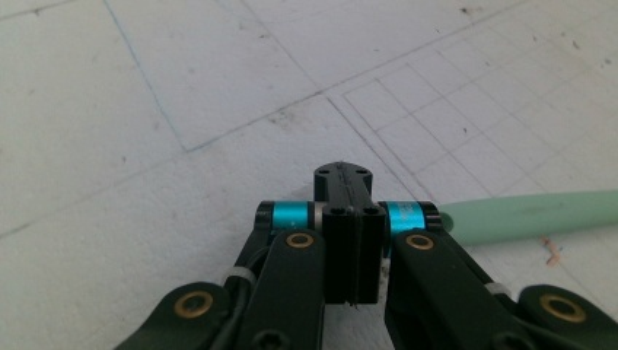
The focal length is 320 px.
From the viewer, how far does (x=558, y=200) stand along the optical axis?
0.12 meters

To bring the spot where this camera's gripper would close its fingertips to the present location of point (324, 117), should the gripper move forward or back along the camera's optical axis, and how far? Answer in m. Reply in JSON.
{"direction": "forward", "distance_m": 0.024}

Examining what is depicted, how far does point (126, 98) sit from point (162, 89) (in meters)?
0.02

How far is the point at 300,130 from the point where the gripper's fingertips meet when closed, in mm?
35

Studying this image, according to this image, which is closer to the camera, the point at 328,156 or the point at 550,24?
the point at 328,156

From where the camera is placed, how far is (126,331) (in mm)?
95

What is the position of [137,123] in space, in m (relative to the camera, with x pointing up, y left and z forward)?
(0.022, 0.073, 0.134)

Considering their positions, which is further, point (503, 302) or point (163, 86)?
point (163, 86)

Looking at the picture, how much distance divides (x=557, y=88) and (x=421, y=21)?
7.5 cm

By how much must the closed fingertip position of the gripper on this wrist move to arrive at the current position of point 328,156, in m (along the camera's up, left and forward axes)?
(0.015, 0.002, 0.014)

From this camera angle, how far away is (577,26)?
17.3cm

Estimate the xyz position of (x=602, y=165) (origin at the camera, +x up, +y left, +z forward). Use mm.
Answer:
(4, -119, 128)

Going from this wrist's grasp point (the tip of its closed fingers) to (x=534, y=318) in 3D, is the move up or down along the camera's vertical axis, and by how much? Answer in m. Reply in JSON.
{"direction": "down", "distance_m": 0.017}

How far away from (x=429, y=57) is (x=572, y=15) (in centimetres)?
9.6

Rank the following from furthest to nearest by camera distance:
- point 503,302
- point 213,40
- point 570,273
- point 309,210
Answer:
1. point 213,40
2. point 570,273
3. point 309,210
4. point 503,302

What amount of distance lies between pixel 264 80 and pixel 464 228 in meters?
0.10

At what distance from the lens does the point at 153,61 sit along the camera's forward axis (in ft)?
0.50

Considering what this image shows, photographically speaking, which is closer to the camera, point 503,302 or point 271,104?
point 503,302

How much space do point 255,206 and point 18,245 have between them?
0.266ft

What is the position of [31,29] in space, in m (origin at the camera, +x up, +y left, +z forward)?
(0.075, 0.144, 0.163)

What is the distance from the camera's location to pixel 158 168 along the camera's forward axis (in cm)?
12.3

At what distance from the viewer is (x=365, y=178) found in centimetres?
9.2

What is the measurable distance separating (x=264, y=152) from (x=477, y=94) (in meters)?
0.10

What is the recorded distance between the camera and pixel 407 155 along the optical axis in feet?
0.42

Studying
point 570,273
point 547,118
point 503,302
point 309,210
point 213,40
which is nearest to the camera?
point 503,302

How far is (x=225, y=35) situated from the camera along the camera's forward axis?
0.537 feet

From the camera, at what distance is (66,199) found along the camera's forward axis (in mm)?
116
